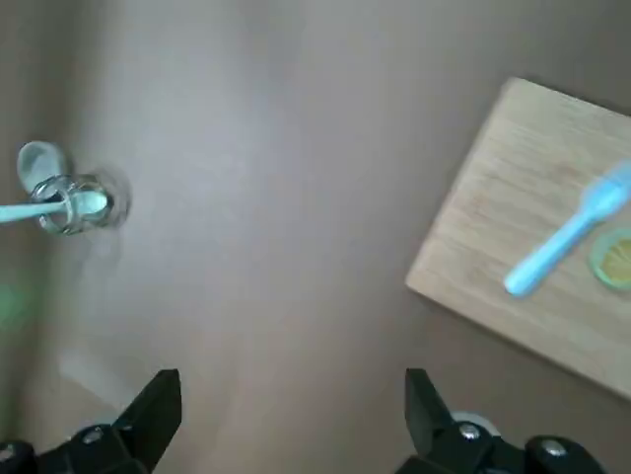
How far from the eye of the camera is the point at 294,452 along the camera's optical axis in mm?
567

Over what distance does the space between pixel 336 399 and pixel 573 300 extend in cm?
31.3

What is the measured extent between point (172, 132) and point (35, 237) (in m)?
0.343

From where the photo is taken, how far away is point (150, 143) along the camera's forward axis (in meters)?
0.526

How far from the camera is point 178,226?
54.2 cm

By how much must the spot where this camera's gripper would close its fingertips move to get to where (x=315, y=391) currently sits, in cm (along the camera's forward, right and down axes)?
(37.4, 0.7, 15.8)

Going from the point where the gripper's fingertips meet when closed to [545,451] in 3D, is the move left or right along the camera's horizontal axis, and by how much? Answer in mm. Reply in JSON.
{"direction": "right", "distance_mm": 62}

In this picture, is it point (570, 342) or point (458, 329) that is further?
point (458, 329)

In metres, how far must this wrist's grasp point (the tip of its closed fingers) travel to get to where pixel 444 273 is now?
0.304

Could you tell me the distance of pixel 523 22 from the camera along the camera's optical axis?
35.7 cm

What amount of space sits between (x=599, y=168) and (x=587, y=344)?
0.582ft

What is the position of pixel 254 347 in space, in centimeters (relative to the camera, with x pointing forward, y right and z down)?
(54.6, -8.9, 15.5)

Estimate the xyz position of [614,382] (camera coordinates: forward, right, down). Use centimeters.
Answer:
(38.9, 30.6, 14.8)

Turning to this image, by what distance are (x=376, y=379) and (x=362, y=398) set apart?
0.120 ft

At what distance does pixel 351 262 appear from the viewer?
469 millimetres

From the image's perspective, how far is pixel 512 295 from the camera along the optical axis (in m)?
0.399

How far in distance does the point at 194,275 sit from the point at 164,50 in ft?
0.989

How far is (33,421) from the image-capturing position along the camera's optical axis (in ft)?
2.522

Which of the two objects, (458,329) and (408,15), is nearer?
(408,15)

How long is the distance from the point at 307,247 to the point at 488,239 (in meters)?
0.210

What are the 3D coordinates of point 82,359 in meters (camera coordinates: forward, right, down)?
(0.677, -0.419, 0.217)

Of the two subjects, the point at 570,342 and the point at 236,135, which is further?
the point at 236,135

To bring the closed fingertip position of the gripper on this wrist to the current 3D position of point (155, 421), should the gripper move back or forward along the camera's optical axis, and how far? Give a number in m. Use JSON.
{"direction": "back", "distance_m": 0.038}

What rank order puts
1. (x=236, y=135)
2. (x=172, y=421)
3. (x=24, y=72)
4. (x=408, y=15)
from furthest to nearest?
1. (x=24, y=72)
2. (x=236, y=135)
3. (x=408, y=15)
4. (x=172, y=421)

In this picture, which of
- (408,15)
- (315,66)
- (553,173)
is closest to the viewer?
(553,173)

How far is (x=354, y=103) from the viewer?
42.4 cm

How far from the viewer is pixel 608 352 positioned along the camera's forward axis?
0.383 metres
